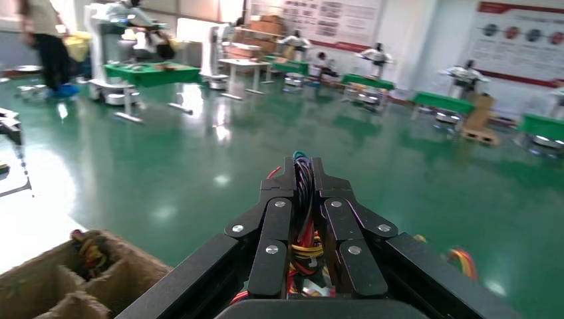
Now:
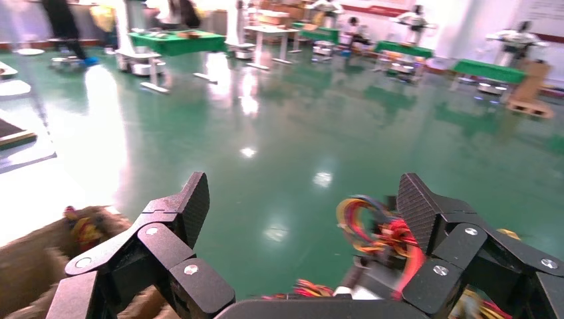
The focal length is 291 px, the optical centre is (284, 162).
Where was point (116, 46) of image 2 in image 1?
[89, 76]
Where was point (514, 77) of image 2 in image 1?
[464, 108]
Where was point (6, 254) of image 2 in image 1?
[23, 271]
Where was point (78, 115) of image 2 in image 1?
[48, 144]
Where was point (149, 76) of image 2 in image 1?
[123, 106]
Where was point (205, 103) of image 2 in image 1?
[179, 132]
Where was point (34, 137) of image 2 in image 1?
[6, 169]
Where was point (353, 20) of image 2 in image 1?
[321, 55]
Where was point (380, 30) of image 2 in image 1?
[347, 64]
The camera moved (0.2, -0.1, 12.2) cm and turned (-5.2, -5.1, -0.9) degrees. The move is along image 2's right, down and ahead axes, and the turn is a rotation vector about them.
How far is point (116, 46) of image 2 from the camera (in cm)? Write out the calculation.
In image 1: (89, 76)
Lens distortion: small
With the camera's turn undone = (89, 76) rotated by (5.2, 5.1, 0.9) degrees = (121, 49)
Parallax in x = 121 - 116 = 5 px, too small to triangulate
Estimated depth ≈ 483.3 cm
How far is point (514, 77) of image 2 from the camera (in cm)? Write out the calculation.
In image 1: (464, 108)
Lens distortion: small
With the camera's turn undone = (464, 108) rotated by (5.2, 5.1, 0.9) degrees = (508, 79)
Parallax in x = 508 - 514 = -6 px, too small to triangulate
Estimated depth ≈ 497.5 cm
